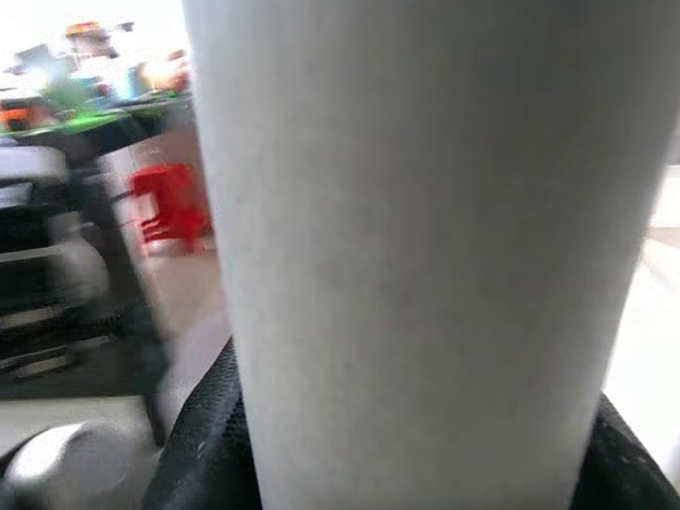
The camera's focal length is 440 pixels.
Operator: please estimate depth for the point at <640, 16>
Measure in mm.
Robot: 39
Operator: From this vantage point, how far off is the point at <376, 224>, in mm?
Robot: 45
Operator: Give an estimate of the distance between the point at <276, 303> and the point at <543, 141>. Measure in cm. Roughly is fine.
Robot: 3
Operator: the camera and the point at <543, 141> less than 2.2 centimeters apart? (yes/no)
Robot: no
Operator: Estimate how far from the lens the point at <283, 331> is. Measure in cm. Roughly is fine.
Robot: 5
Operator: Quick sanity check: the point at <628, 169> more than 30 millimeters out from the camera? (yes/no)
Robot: yes
